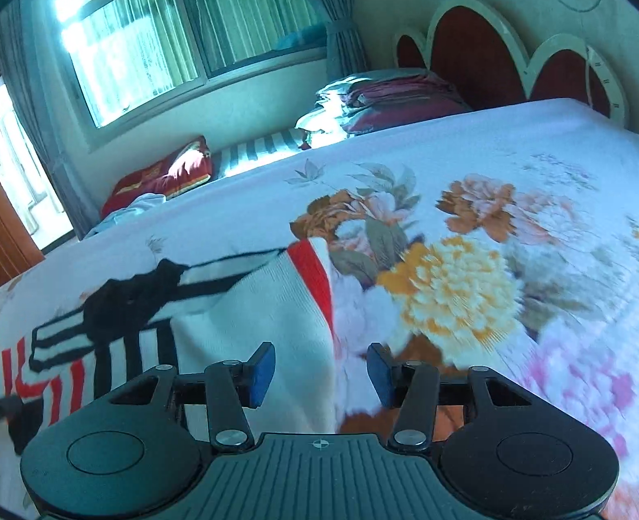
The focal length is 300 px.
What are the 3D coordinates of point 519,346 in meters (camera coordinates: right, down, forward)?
(0.132, 0.055, 0.164)

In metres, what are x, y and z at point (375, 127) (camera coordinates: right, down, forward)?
(0.158, -0.381, 0.803)

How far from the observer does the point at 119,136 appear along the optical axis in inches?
57.60

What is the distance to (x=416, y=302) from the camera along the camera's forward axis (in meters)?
0.22

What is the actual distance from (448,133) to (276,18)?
1.87 meters

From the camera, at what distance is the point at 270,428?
149 millimetres

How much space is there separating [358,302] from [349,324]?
21 mm

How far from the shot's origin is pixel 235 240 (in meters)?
0.33

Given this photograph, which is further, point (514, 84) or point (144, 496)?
point (514, 84)

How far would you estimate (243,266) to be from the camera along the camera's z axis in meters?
0.28

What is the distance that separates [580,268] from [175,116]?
1.91 meters

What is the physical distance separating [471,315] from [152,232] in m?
0.42

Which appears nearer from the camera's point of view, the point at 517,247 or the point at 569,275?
the point at 569,275

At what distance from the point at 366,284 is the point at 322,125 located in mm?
951

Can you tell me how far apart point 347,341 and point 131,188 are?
5.165ft

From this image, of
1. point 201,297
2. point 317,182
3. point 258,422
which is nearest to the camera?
point 258,422

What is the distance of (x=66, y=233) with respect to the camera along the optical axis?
100.54 inches

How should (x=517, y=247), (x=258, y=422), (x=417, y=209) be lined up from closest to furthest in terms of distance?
(x=258, y=422) < (x=517, y=247) < (x=417, y=209)

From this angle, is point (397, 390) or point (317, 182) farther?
point (317, 182)

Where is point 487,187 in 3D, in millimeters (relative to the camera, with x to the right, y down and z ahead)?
(188, -84, 299)

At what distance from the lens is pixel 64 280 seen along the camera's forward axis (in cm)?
38.5

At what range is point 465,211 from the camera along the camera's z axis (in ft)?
0.91

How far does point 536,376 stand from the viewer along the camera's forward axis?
0.14m
